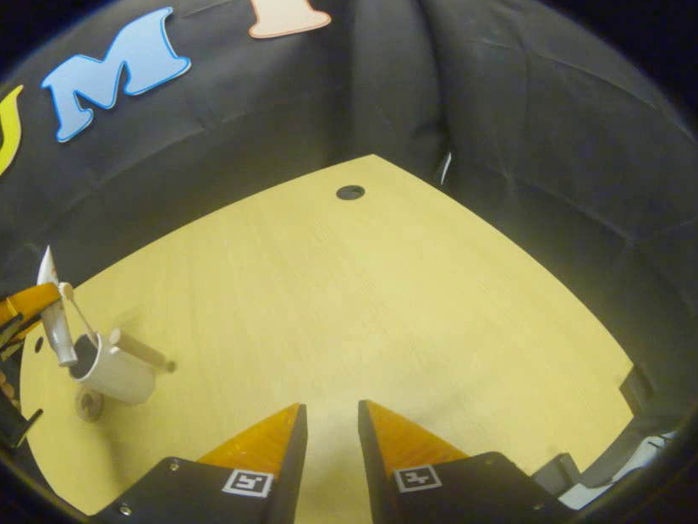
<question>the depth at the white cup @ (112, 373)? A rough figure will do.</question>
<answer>20 cm</answer>
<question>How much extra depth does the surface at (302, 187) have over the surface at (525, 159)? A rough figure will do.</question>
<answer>17 cm</answer>
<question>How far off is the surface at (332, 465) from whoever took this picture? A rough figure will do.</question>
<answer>19 cm</answer>
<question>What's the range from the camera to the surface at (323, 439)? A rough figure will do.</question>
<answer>21 cm</answer>
